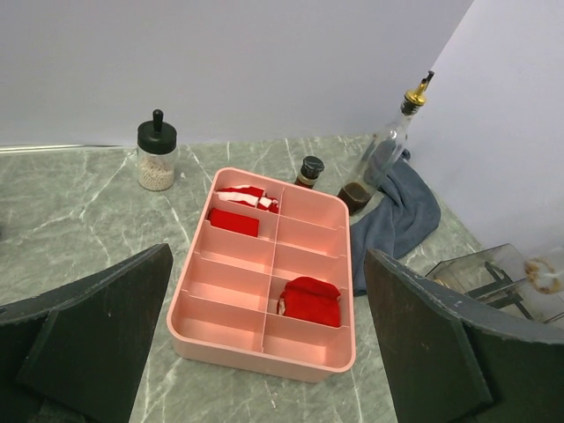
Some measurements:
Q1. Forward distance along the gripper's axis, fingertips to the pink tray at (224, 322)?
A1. 10.7cm.

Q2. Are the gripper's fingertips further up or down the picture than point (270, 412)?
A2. Up.

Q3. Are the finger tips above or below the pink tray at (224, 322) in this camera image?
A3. Above.

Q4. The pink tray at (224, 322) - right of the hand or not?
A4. no

